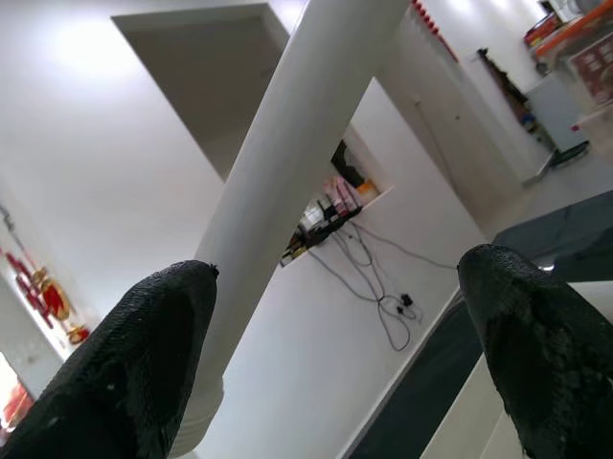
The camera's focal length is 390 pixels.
(1) Can you tell how far the surface at x=590, y=312 is from the camera?
1: 7 cm 2: 2 cm 3: 4 cm
Solution: 1
(2) What's the straight distance from the surface at x=488, y=268 over to the surface at x=544, y=409?
Solution: 3 cm.
(3) Determine the distance from the surface at x=590, y=312 to the surface at x=186, y=360.
1: 2 cm 2: 7 cm 3: 1 cm 4: 3 cm
Solution: 2
(4) Give the depth of the surface at x=508, y=353 relative to the camera.
1: 4 cm 2: 8 cm 3: 2 cm
Solution: 2
